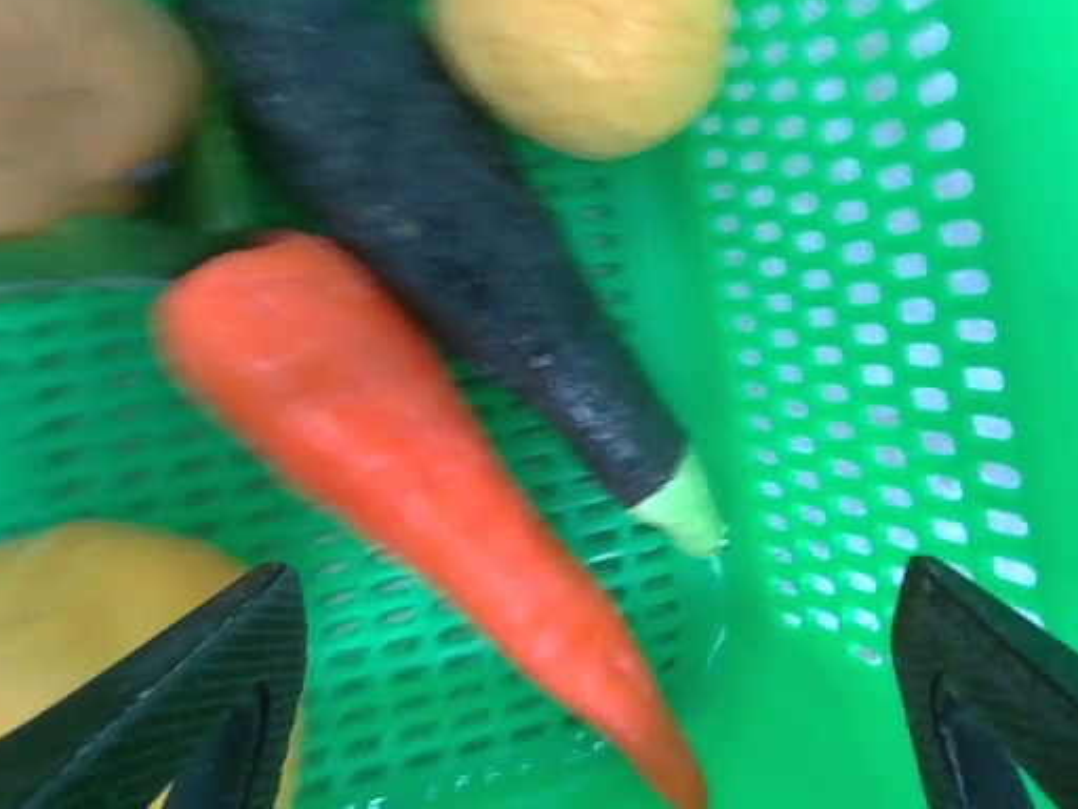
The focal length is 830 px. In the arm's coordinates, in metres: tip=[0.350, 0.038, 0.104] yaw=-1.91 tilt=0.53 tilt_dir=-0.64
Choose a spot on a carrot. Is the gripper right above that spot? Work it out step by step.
Carrot: pixel (281, 333)
Going straight down, the gripper lands at: (537, 501)
Gap right in the picture ~ -0.045 m
Gap up in the picture ~ 0.033 m
Picture right, in the arm's axes = (cos(yaw), sin(yaw)) = (cos(-1.91), sin(-1.91)) = (-0.333, -0.943)
Picture up, in the arm's axes = (-sin(yaw), cos(yaw)) = (0.943, -0.333)
Move = gap right * picture right + gap up * picture up = -0.045 * (-0.333, -0.943) + 0.033 * (0.943, -0.333) = (0.046, 0.031) m
Goal = tip + move = (0.350, 0.038) + (0.046, 0.031) = (0.396, 0.069) m
Distance to move = sqrt(0.046**2 + 0.031**2) = 0.055 m
Lined up (within 0.02 m)? 0.055 >= 0.02, so no
